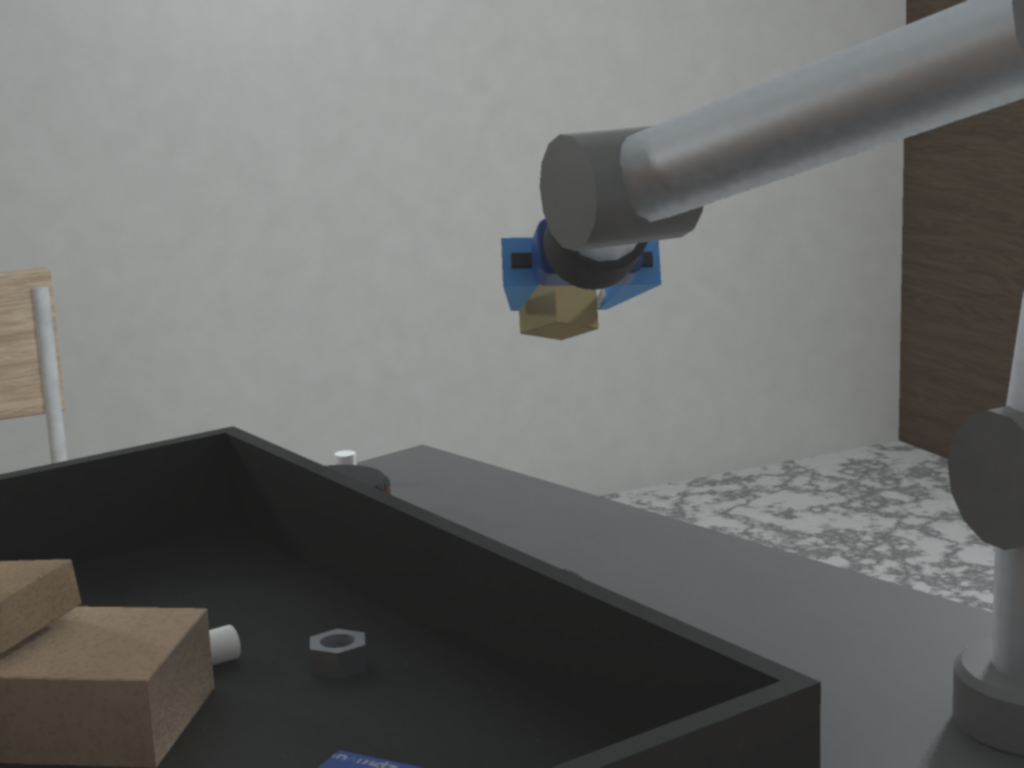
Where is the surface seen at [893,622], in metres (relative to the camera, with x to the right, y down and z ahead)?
(0.235, 0.147, 1.021)

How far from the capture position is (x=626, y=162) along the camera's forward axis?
0.978 m

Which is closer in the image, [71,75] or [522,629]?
[522,629]

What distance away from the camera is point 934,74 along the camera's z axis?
2.659 ft

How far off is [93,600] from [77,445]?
2.614 meters

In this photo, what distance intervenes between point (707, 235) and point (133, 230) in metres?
1.447

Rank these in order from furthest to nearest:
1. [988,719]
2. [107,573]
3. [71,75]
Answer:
[71,75]
[107,573]
[988,719]

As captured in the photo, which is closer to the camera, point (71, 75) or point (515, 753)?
point (515, 753)

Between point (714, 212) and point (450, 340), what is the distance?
772 millimetres

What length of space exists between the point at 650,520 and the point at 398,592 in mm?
251

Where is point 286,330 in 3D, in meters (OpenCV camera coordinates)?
(-0.513, -0.122, 3.773)

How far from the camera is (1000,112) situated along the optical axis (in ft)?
13.243

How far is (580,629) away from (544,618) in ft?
0.107

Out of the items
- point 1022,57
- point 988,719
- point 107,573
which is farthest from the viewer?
point 107,573

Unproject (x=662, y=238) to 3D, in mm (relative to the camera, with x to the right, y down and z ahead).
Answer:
(93, -90, 1028)

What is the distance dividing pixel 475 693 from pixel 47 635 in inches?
9.38

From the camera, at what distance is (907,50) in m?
0.821

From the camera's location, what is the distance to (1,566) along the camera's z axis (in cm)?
93.4

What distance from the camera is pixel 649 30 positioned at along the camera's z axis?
4005 mm

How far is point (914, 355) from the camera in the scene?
447.2 cm

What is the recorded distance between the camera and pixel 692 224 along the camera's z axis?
1019mm

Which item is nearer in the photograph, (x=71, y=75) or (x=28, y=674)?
(x=28, y=674)

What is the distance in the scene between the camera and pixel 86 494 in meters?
1.165
